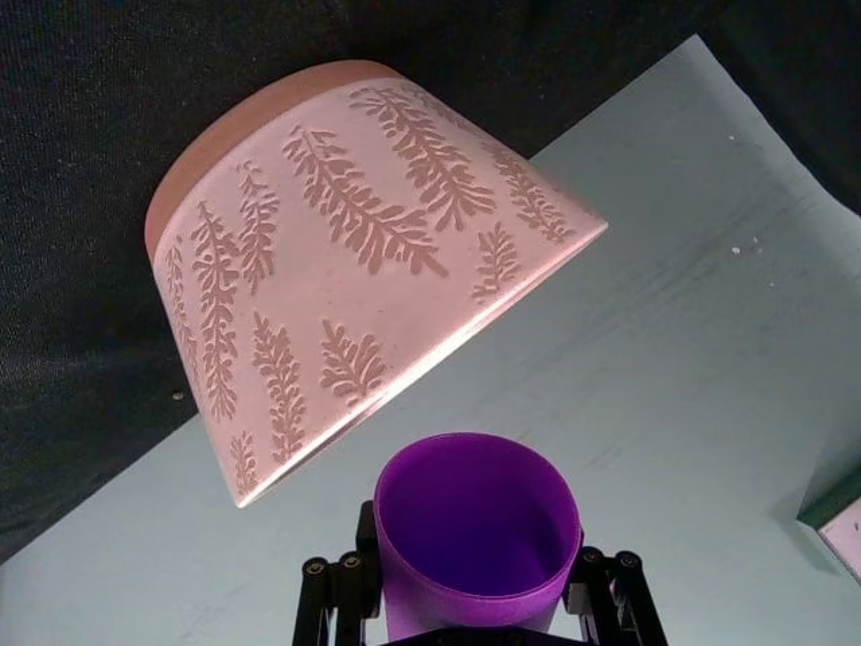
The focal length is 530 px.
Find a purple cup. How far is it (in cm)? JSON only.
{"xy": [479, 534], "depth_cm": 16.2}
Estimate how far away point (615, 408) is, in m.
0.646
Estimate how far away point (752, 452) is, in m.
0.637
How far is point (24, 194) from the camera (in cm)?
10.8
